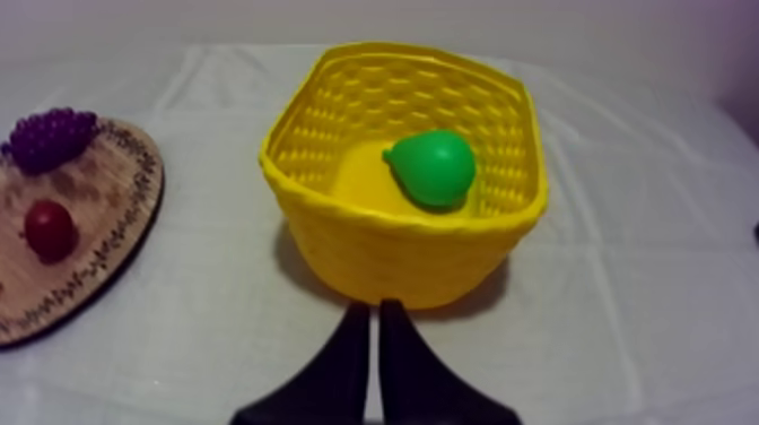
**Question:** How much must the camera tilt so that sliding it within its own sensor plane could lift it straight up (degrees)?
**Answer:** About 46°

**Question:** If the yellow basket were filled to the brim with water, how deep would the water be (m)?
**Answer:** About 0.099m

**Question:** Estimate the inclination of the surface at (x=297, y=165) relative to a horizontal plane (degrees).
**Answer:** About 77°

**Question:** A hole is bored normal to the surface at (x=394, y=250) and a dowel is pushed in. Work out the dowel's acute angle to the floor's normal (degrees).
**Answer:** About 85°

